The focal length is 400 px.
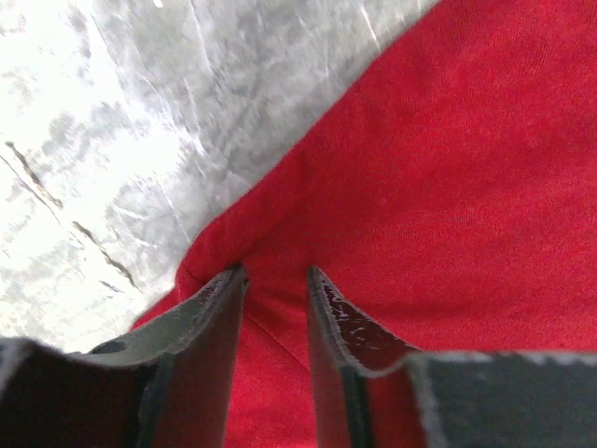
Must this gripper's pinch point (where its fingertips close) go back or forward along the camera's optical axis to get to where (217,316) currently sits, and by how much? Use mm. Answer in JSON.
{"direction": "back", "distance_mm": 54}

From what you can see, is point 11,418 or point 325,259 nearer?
point 11,418

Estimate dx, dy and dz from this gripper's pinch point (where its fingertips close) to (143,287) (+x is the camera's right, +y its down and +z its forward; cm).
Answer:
(-4.9, 0.6, 0.1)

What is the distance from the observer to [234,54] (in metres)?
0.117

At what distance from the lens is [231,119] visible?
0.412ft

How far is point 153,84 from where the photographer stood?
0.119 meters

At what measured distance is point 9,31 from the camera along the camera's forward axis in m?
0.108

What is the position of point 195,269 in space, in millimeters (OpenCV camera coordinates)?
(-37, 16, 145)

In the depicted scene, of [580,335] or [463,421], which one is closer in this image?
[463,421]

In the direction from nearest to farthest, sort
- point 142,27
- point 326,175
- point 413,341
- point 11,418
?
point 11,418
point 142,27
point 326,175
point 413,341

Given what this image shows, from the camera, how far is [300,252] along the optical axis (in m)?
0.146

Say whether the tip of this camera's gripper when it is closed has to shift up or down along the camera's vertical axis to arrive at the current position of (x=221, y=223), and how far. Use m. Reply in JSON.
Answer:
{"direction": "up", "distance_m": 0.019}

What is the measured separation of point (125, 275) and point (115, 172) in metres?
0.040

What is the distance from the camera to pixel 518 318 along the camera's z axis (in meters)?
0.162

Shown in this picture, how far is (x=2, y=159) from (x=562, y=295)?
0.675 feet

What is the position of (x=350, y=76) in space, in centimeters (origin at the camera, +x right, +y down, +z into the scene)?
(1.6, -4.5, 12.4)

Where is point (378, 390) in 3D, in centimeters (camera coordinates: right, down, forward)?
(0.8, 1.7, 4.0)

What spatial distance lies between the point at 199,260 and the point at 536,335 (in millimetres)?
140

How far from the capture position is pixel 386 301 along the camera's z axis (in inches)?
6.13

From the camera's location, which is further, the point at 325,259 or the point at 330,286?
the point at 325,259

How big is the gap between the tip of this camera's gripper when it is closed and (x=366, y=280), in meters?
0.035

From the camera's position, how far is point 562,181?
5.48 inches

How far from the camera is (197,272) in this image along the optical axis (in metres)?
0.146

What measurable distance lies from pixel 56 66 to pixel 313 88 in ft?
0.247

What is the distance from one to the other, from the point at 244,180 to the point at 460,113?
2.86 inches

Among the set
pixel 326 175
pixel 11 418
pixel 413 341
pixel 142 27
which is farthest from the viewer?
pixel 413 341

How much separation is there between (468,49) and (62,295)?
16.2 cm
